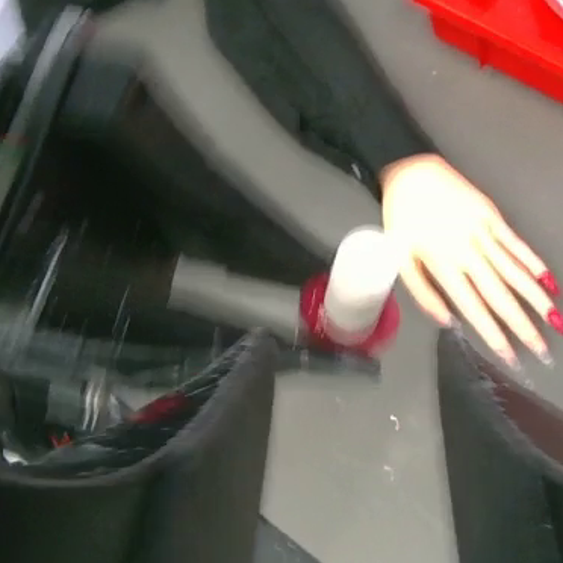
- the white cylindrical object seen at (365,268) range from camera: 14.0 cm
